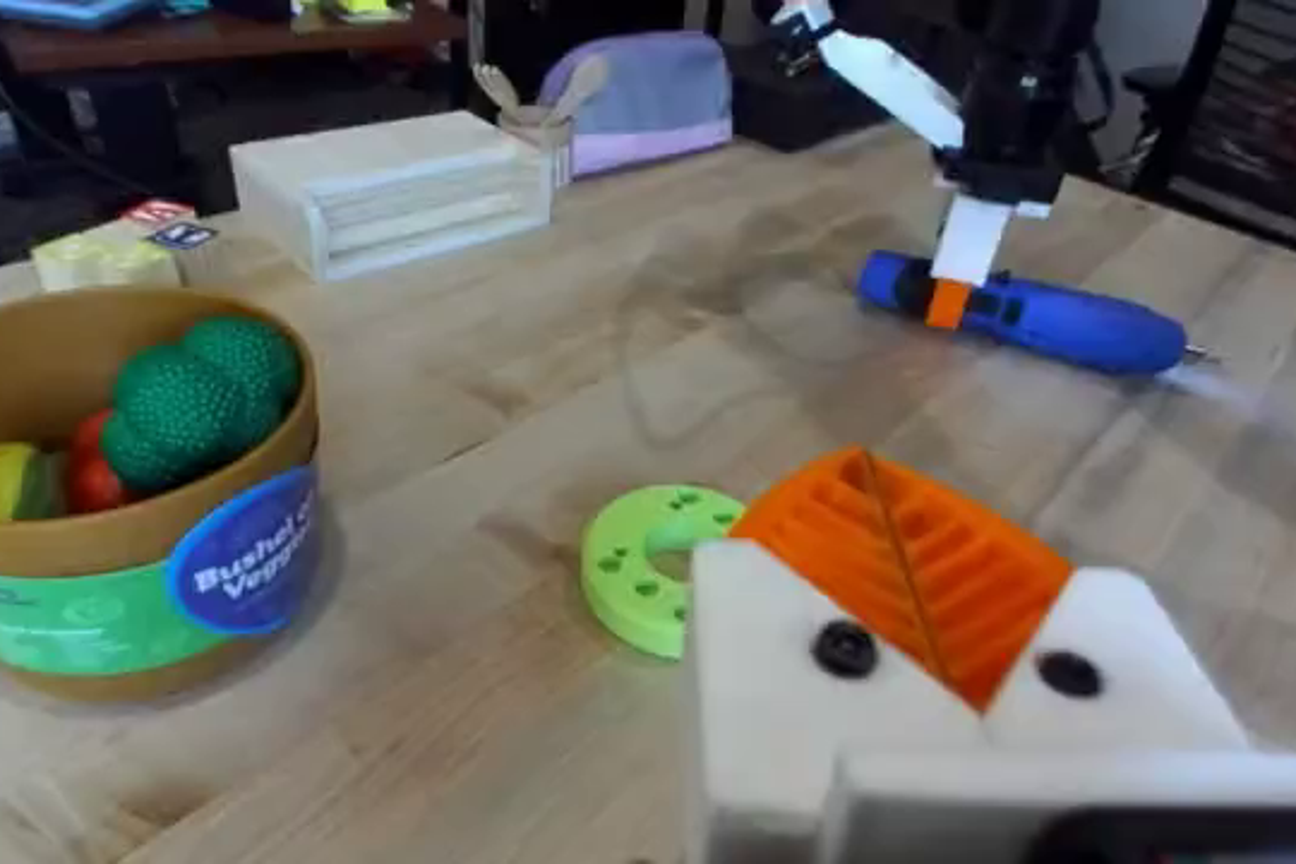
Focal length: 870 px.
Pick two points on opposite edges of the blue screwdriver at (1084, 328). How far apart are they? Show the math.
True size ≈ 25.3 cm
Opposite edges: (863, 273), (1208, 359)
Size in the image = √((1208 − 863)² + (359 − 273)²) = 356 px
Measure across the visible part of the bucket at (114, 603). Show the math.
True size ≈ 15.5 cm
Opposite edges: (103, 289), (103, 699)
Size in the image = 699 − 289 = 410 px
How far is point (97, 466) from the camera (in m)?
0.319
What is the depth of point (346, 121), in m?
3.001
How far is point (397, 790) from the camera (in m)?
0.295
